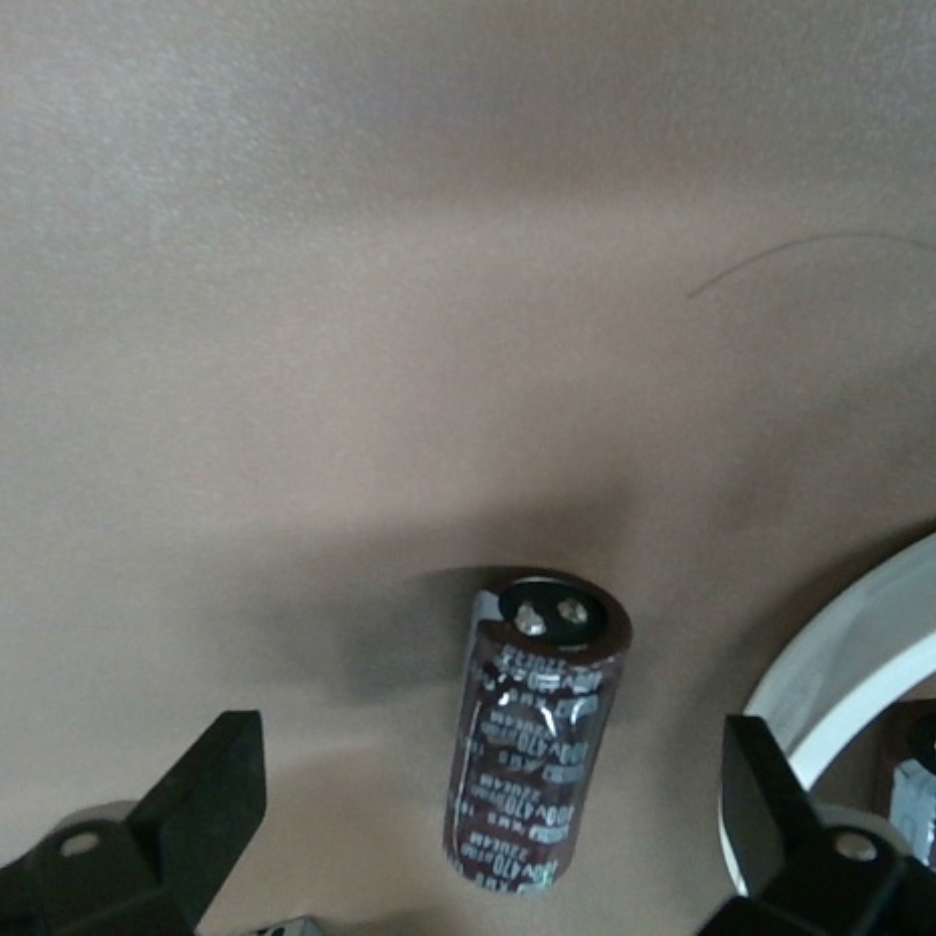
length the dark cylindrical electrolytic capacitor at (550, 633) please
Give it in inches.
The true length of the dark cylindrical electrolytic capacitor at (550, 633), not its pixel size, is 2.6 in.

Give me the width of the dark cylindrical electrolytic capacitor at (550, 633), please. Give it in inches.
Side to side, the width of the dark cylindrical electrolytic capacitor at (550, 633) is about 1.0 in.

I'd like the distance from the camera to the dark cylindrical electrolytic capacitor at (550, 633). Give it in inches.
The camera is separated from the dark cylindrical electrolytic capacitor at (550, 633) by 5.6 in.

